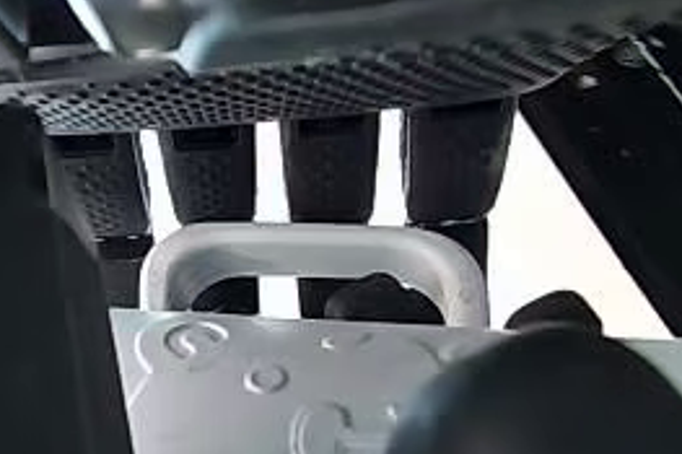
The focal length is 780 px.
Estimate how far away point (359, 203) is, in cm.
14.1
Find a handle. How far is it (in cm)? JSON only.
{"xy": [198, 255], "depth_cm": 13.4}
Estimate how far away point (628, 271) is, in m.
0.416
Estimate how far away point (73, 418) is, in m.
0.058
